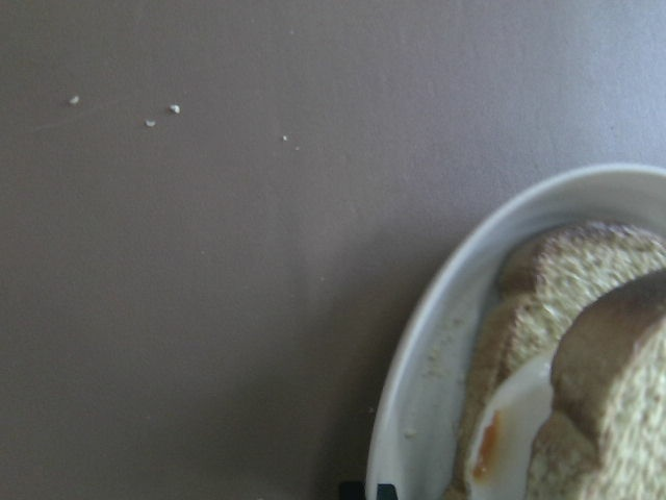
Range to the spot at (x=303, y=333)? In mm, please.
159 millimetres or so.

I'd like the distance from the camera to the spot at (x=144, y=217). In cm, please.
About 14.7 centimetres.

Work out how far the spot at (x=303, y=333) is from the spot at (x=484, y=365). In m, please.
Approximately 0.061 metres.

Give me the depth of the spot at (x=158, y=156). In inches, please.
Its depth is about 5.9 inches.

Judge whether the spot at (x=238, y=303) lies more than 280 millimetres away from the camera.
no

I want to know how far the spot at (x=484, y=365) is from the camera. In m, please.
Approximately 0.161 metres.

